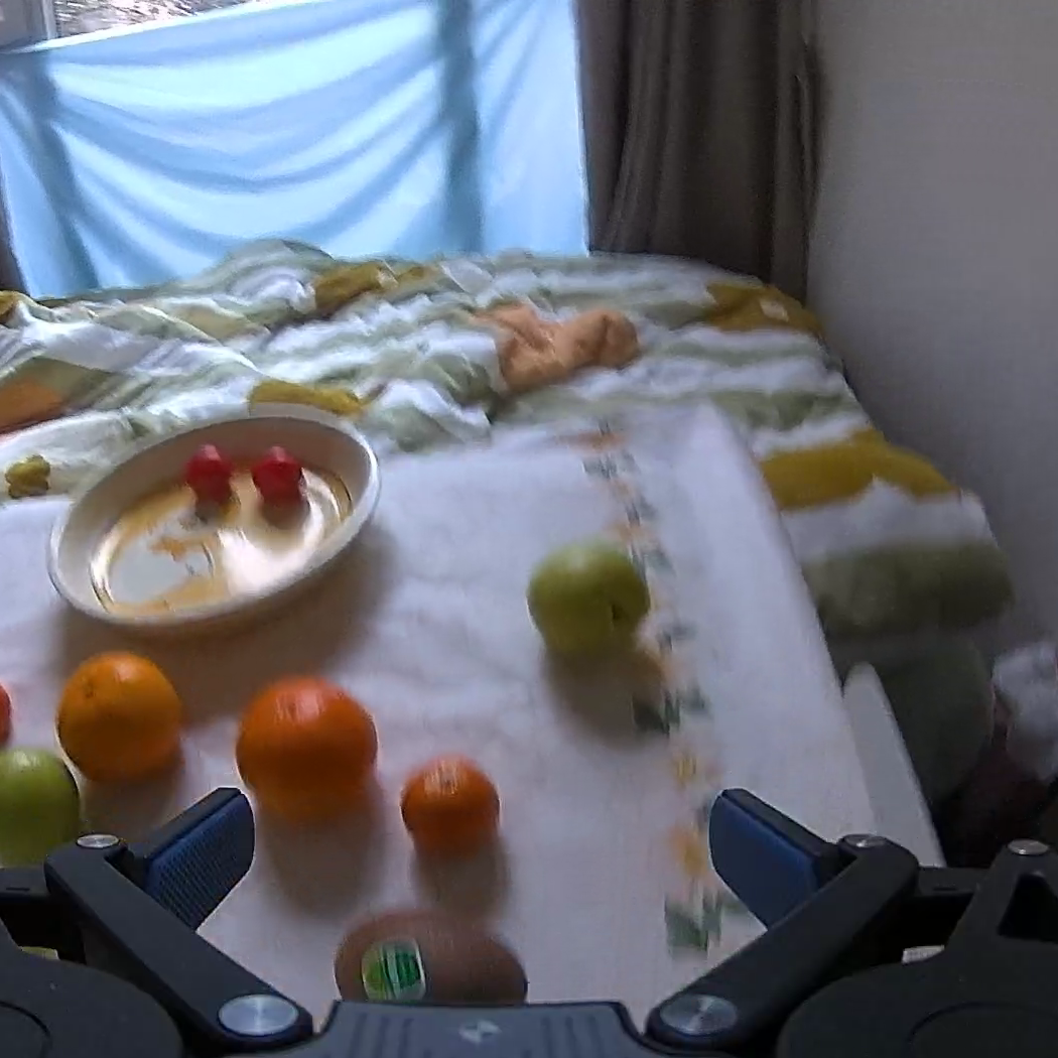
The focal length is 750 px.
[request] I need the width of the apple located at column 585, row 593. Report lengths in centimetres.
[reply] 5.3 centimetres.
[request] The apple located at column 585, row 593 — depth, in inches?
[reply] 12.5 inches.
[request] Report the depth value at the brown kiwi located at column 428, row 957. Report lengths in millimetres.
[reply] 208 millimetres.
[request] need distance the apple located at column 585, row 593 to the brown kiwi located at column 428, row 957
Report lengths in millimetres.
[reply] 168 millimetres.
